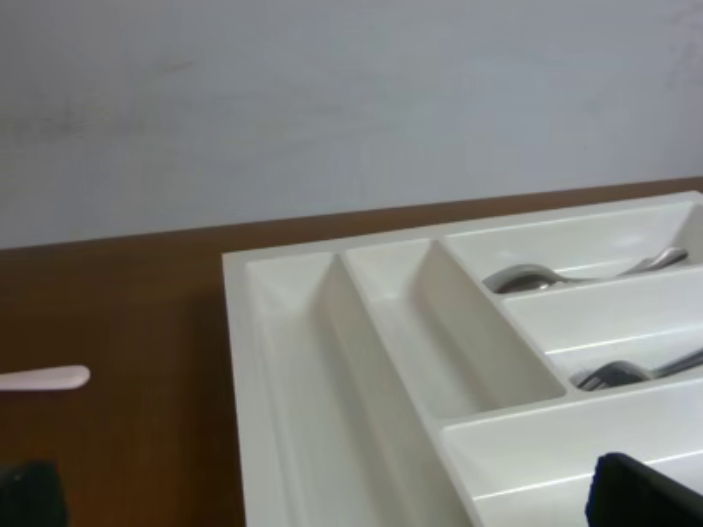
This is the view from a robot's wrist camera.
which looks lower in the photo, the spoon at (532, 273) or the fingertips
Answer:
The fingertips are lower in the photo.
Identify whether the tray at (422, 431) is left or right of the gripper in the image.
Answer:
Right, no doubt.
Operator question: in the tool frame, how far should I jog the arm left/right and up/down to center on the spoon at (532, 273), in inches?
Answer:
Move 6.6 inches to the right and 4.8 inches down.
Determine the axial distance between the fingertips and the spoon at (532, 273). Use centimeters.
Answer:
The spoon at (532, 273): 35.6 centimeters.
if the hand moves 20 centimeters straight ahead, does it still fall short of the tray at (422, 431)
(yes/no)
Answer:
no
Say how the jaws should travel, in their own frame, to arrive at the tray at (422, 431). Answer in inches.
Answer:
In the gripper's own frame, the offset from the fingertips to the tray at (422, 431) is 1.8 inches to the right, 4.3 inches down and 5.6 inches forward.
